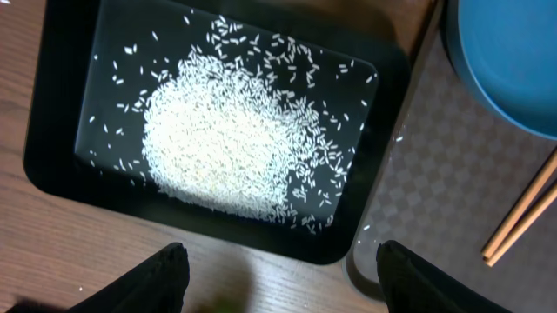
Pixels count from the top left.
State the gripper-frame displacement from the fingertips to the blue dish located at (501, 30).
A. right by 194mm; down by 64mm; forward by 199mm
B. right by 194mm; up by 64mm; forward by 199mm
C. left by 194mm; down by 64mm; forward by 199mm
D. left by 194mm; up by 64mm; forward by 199mm
=> B.
The gripper must shift which way to line up with the black tray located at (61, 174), left or right?
A. left
B. right
=> A.
Suppose you drive the end effector forward by 94mm. Would you still come up short of the black tray?
A. No
B. Yes
=> B.
